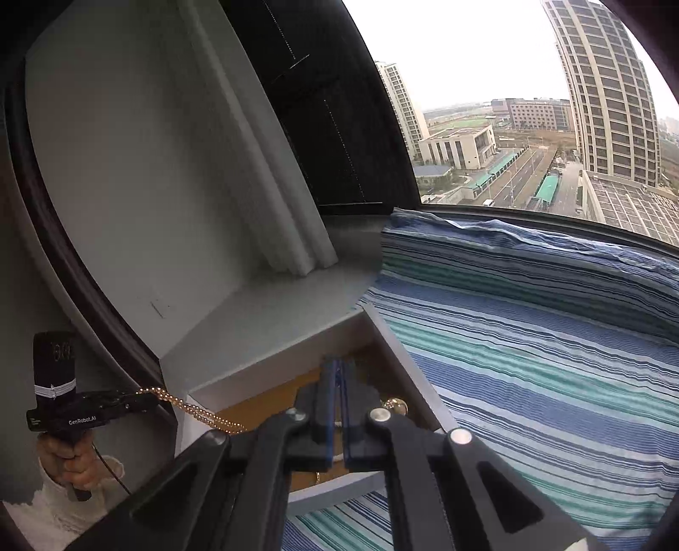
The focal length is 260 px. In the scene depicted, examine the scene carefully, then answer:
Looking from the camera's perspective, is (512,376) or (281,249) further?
(281,249)

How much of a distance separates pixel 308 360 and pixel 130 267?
2.600 ft

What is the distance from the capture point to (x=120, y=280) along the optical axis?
2.446ft

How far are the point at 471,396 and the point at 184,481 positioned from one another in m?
0.465

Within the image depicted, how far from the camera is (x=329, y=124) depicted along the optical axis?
0.754m

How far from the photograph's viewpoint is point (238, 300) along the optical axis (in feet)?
3.342

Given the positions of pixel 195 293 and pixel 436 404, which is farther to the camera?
pixel 195 293

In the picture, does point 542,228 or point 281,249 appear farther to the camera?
point 281,249

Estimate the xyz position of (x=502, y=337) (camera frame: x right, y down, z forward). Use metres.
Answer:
(0.342, 0.093, 0.456)

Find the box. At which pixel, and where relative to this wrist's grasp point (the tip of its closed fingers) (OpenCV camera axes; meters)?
(374, 322), offset (0.071, 0.022, 0.363)

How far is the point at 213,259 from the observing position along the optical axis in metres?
0.996

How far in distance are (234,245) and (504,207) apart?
1.010 m

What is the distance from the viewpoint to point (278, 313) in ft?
2.737

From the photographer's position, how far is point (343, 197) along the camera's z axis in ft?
3.140

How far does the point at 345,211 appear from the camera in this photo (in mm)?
978

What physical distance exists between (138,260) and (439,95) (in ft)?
3.728

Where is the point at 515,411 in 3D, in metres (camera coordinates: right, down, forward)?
(0.304, 0.203, 0.331)

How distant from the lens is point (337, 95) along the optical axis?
65.2cm
